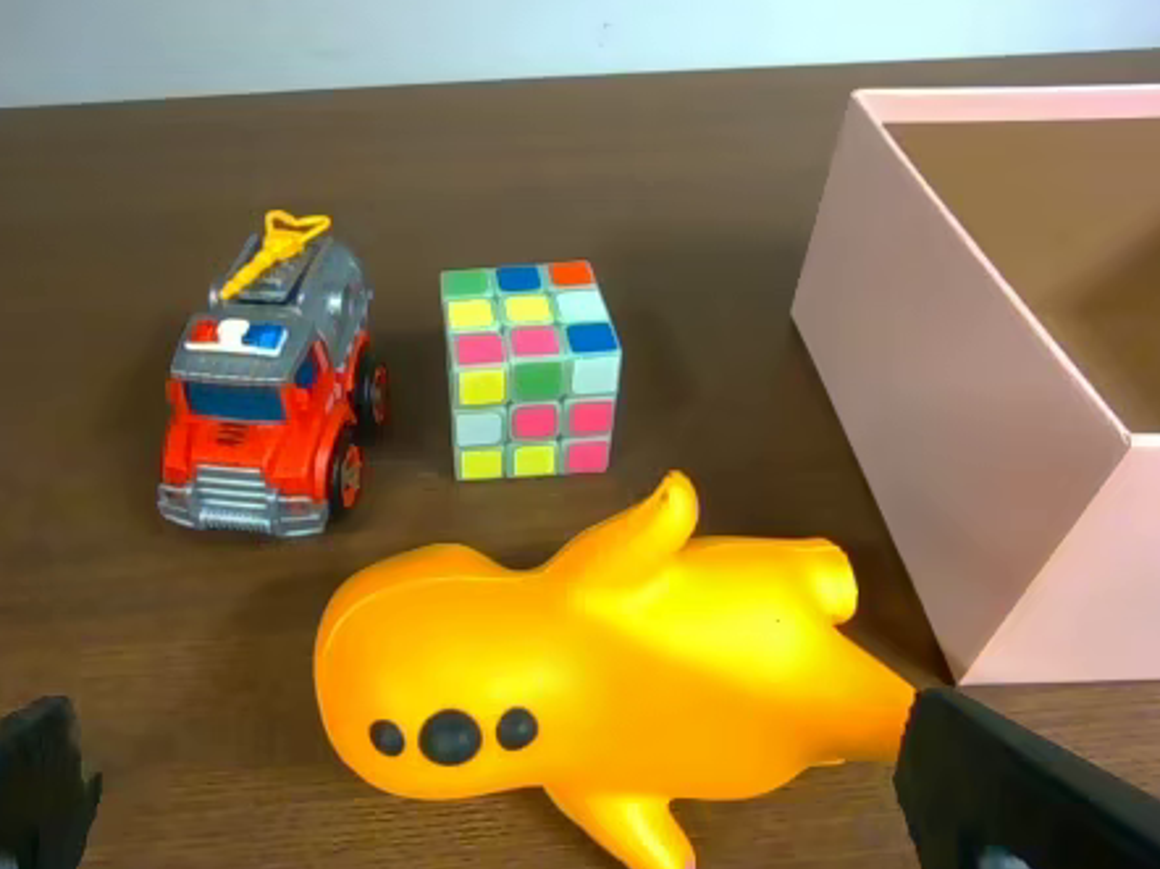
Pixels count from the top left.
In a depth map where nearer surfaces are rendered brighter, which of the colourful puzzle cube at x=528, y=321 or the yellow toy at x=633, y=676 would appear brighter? The yellow toy
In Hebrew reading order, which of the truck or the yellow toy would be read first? The yellow toy
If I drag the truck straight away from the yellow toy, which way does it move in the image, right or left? Left
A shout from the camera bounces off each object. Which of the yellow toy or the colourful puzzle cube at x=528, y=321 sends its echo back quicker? The yellow toy
